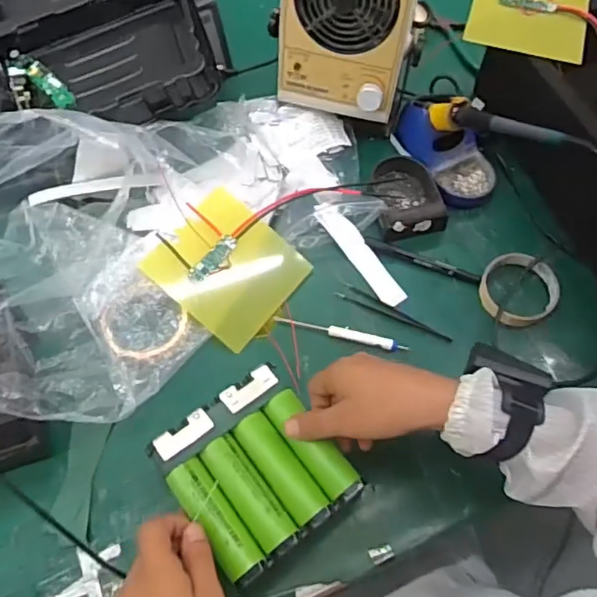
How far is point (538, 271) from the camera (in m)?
0.632
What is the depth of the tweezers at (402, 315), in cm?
63.3
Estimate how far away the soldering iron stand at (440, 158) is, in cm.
68.8
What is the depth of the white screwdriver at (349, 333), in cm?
61.9
